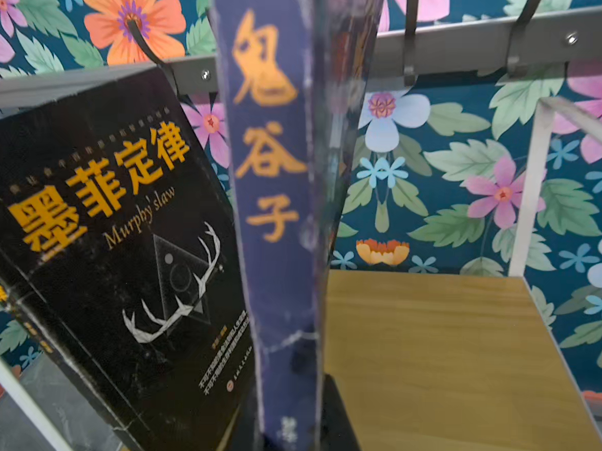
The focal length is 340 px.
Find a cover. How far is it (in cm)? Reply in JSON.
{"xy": [76, 198], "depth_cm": 16.8}
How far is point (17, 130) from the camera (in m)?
0.153
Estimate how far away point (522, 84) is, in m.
0.306
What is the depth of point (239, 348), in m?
0.244
